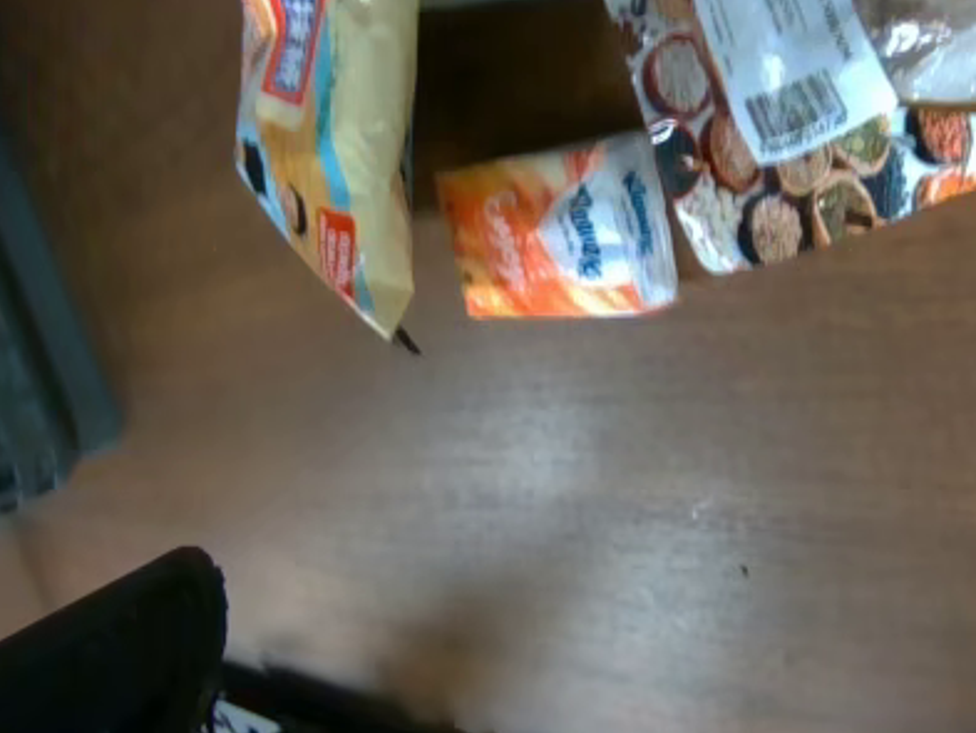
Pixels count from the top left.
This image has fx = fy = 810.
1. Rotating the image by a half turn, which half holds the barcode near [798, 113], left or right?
left
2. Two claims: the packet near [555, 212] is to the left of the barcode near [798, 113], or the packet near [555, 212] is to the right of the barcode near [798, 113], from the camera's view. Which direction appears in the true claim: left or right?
left
